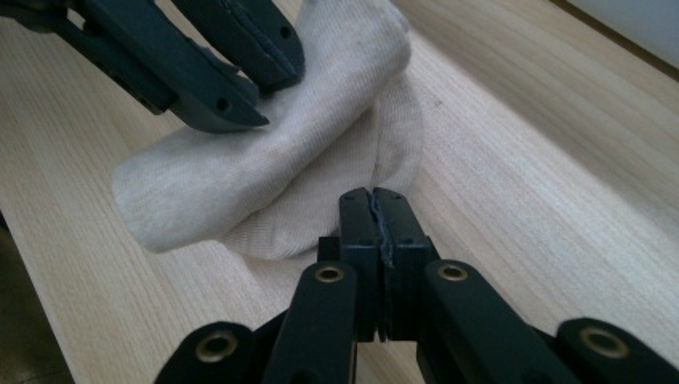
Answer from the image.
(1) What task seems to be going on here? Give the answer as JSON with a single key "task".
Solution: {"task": "handling or folding a piece of beige fabric on a table with two grippers"}
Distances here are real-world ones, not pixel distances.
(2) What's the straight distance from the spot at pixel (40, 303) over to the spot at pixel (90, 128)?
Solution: My estimate is 2.8 inches.
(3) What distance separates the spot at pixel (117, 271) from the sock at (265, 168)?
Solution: roughly 3.4 inches
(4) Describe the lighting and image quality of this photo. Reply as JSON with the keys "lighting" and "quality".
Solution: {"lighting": "soft and fairly dim, with some shadows", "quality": "slightly grainy but clear enough to make out the main objects"}
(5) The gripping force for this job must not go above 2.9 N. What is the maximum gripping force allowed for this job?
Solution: The maximum gripping force allowed is 2.9 N.
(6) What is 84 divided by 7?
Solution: 12
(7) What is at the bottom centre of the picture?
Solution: A black robot gripper
